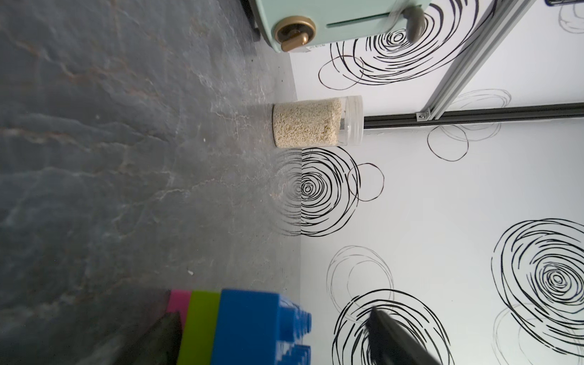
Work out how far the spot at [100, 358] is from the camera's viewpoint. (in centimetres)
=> 7.0 centimetres
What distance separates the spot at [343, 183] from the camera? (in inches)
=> 31.5 inches
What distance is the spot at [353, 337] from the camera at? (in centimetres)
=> 67.5 centimetres
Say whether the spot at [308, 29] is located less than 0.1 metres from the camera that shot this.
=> no
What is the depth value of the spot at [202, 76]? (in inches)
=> 5.5 inches
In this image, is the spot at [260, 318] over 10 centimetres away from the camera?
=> no
